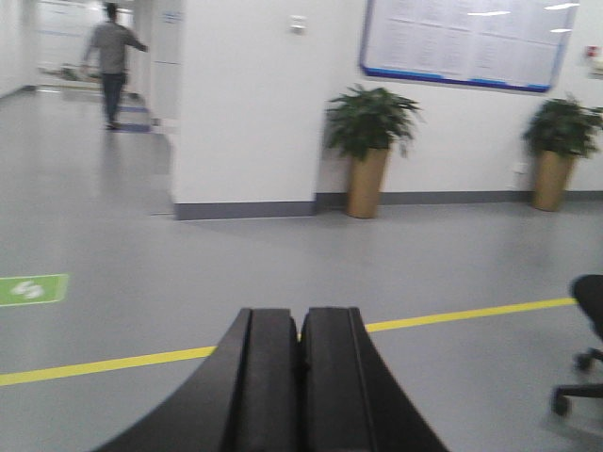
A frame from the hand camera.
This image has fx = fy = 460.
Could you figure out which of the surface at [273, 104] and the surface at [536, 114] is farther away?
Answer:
surface at [536, 114]
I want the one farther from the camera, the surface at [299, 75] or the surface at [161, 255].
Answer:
surface at [299, 75]
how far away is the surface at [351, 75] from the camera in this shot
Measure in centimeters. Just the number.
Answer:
312
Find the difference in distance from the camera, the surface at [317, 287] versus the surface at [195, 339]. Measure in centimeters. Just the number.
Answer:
48
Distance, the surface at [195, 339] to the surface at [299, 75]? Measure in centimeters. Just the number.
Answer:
175
